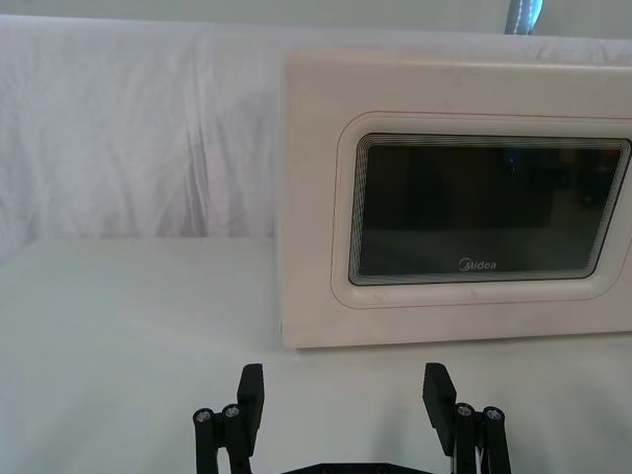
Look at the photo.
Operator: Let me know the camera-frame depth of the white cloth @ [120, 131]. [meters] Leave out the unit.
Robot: 0.61
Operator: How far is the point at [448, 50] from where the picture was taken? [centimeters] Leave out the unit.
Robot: 62
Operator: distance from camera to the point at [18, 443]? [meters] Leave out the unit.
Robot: 0.28
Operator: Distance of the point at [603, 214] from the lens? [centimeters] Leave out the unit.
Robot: 35
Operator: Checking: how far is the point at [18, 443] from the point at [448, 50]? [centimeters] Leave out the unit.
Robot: 68
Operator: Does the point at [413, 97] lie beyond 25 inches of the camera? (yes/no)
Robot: no
